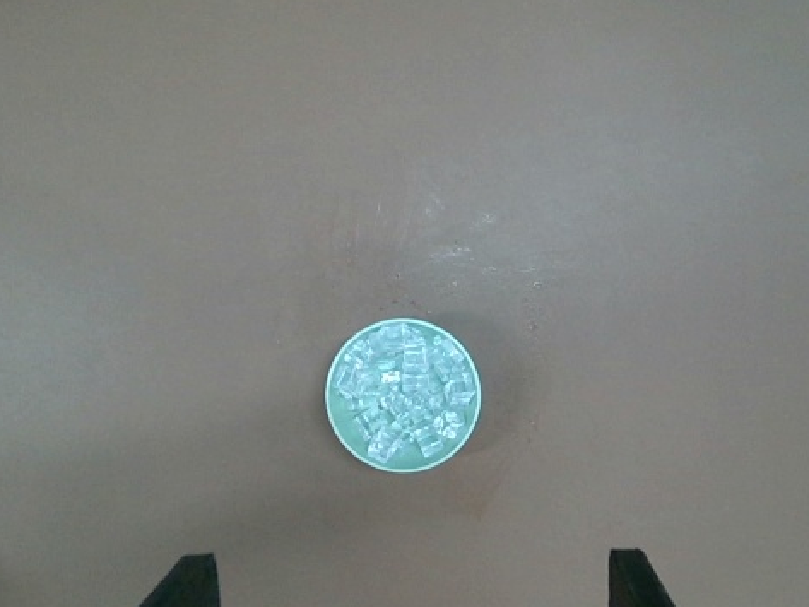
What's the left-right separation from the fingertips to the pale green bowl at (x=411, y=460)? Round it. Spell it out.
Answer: Three centimetres left
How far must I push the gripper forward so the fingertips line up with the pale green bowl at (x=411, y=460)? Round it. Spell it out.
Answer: Forty-one centimetres
